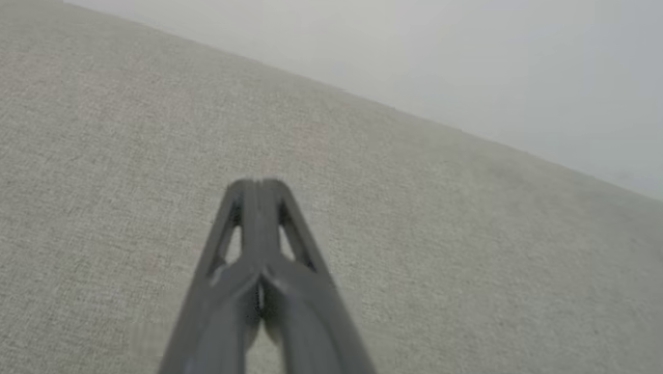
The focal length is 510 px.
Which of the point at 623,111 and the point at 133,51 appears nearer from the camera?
the point at 133,51

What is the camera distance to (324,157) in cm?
37.0

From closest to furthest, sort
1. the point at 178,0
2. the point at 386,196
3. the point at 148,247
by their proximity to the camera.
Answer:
the point at 148,247 → the point at 386,196 → the point at 178,0

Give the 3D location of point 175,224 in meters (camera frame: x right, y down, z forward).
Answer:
(-0.081, 0.020, 0.266)

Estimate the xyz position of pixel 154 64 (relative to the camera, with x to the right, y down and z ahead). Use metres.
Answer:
(-0.143, -0.098, 0.397)

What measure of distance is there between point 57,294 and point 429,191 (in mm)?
256

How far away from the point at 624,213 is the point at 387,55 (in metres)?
0.324

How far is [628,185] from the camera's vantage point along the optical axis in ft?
2.763

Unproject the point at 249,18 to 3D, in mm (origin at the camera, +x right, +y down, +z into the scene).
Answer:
(-103, -215, 630)

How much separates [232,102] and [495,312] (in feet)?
0.741

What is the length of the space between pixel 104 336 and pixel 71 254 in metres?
0.044

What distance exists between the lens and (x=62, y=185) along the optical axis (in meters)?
0.257

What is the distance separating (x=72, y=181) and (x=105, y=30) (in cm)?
22.3

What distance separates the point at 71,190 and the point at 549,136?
0.689 meters

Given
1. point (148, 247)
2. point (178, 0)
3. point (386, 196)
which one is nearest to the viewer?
point (148, 247)

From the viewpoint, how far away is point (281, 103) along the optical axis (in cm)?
41.5

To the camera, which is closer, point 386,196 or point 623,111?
point 386,196

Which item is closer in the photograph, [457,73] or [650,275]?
[650,275]

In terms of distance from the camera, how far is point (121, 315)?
0.219m

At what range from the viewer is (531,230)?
39.4cm

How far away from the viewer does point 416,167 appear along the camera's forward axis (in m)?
0.407

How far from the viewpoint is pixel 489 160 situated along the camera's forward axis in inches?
18.59

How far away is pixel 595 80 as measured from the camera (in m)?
0.725
